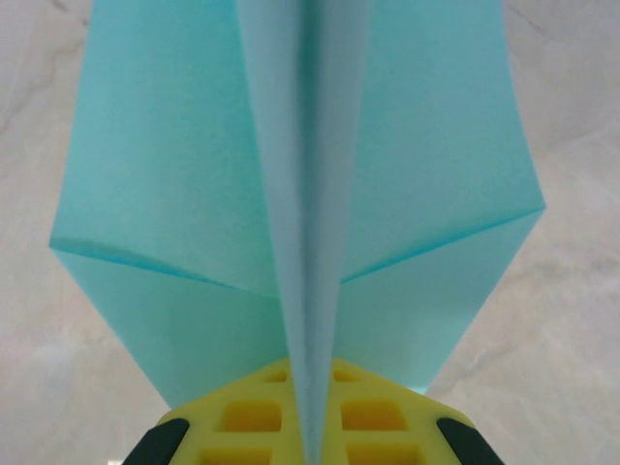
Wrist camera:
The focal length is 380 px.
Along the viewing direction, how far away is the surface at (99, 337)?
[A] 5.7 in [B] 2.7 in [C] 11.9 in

[A] 5.7 in

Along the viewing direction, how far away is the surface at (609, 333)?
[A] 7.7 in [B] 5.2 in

[B] 5.2 in

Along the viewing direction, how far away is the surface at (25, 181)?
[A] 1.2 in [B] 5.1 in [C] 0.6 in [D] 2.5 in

[B] 5.1 in

